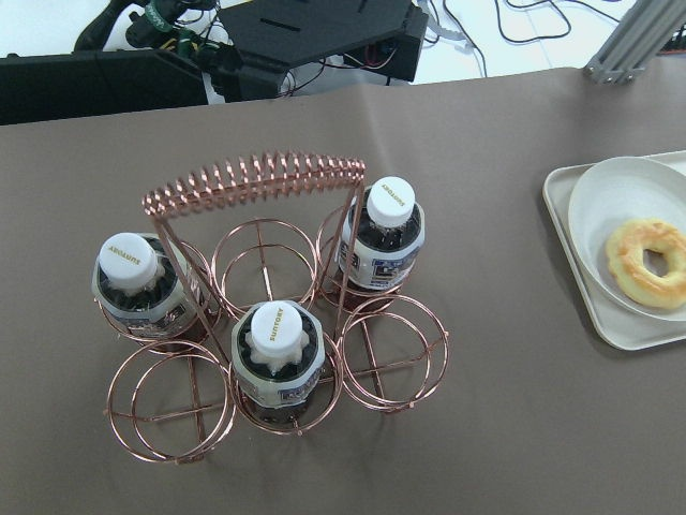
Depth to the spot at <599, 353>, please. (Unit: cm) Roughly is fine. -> 47 centimeters.
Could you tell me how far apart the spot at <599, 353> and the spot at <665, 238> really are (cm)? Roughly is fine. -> 14 centimeters.
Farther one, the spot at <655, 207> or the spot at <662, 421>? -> The spot at <655, 207>.
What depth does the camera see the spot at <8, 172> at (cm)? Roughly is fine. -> 58 centimeters.
